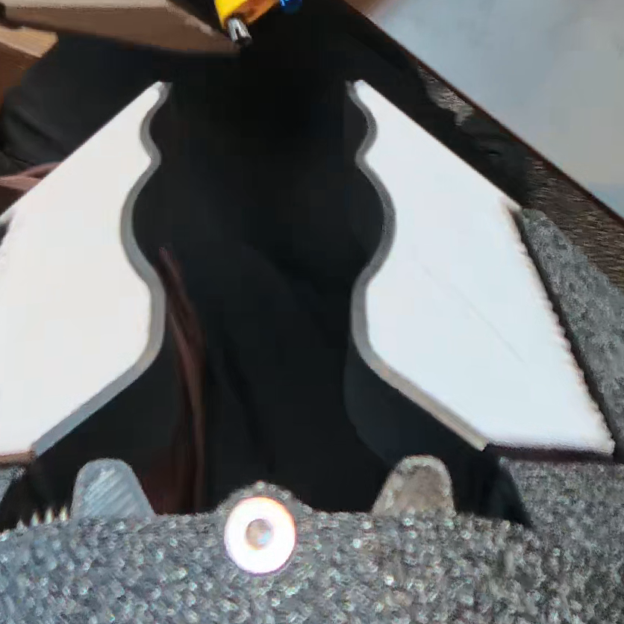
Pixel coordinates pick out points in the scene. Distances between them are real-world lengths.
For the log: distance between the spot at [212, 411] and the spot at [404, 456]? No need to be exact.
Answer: 21cm
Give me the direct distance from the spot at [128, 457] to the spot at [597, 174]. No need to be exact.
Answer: 9cm
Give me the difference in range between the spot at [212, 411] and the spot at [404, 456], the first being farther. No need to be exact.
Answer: 20cm
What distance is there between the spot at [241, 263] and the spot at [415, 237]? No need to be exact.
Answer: 20cm
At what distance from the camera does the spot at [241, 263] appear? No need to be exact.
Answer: 29cm
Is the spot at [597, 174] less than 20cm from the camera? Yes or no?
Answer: yes
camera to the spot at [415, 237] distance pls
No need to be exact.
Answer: 9cm
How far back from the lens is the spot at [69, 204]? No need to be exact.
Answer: 9cm
